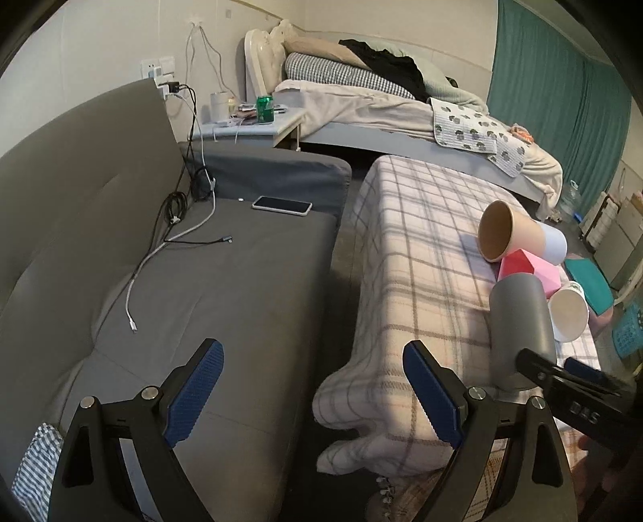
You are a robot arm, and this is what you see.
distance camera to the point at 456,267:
27.9 centimeters.
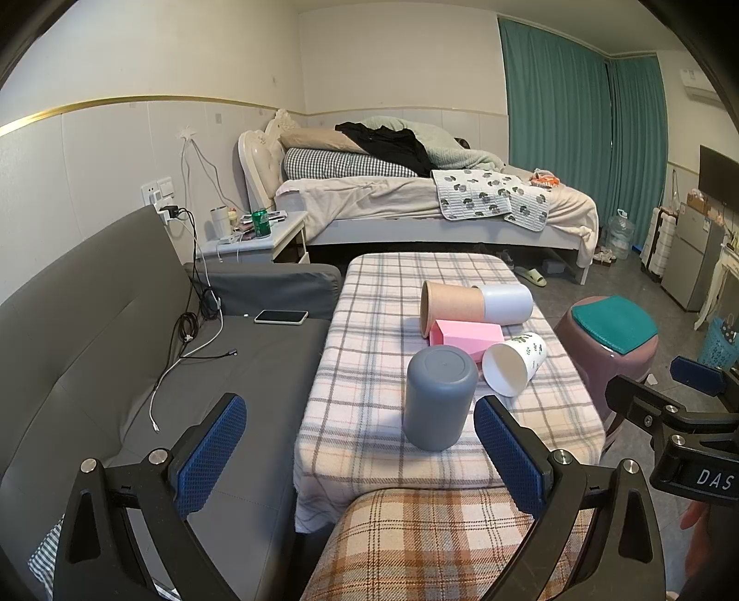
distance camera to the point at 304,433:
31.1 centimeters.
